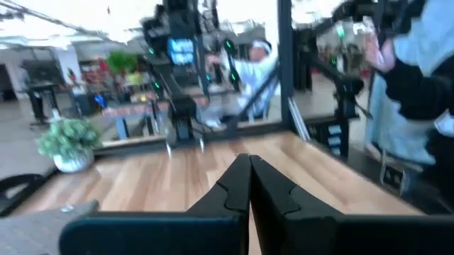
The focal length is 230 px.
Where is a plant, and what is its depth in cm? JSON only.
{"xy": [69, 139], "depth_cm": 60.2}
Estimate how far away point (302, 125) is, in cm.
74.9
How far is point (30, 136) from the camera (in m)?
4.375
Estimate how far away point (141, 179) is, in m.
0.569
